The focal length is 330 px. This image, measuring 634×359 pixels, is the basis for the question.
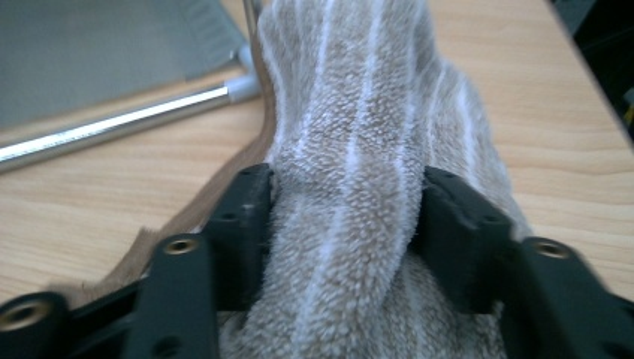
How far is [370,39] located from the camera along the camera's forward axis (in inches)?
4.00

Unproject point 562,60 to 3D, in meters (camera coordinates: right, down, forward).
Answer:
(0.151, -0.074, 0.197)

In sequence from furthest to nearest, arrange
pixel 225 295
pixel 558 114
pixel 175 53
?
pixel 175 53 > pixel 558 114 > pixel 225 295

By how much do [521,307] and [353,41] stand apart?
84 mm

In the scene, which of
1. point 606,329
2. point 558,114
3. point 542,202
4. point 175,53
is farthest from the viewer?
point 175,53

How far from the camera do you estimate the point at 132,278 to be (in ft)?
0.321

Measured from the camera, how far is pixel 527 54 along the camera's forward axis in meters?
0.201

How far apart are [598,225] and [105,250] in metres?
0.194

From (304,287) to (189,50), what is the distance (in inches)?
7.09

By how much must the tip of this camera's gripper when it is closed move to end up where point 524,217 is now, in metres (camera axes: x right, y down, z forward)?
(0.073, 0.006, 0.014)

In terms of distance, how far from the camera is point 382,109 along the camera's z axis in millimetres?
94

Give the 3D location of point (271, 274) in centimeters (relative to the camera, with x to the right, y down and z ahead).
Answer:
(-1.1, 2.3, 7.9)

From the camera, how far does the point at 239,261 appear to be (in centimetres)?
7.3

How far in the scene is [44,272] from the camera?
11.6 cm

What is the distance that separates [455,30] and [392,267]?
0.200m

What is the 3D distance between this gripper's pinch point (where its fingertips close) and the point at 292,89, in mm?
45

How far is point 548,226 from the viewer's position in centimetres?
13.0

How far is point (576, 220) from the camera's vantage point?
0.131 meters

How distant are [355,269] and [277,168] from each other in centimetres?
3.9

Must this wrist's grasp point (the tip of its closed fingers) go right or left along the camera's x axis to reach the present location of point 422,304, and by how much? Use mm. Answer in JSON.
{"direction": "right", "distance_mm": 19}

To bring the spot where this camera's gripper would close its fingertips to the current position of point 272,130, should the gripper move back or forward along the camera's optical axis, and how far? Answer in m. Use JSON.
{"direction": "forward", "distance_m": 0.039}

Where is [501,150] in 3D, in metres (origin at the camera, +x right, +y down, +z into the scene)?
(0.088, -0.014, 0.153)

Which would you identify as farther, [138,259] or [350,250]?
[138,259]

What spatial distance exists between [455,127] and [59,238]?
0.162m

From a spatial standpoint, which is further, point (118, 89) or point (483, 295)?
point (118, 89)

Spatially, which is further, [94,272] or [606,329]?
[94,272]

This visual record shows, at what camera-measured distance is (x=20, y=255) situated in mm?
120
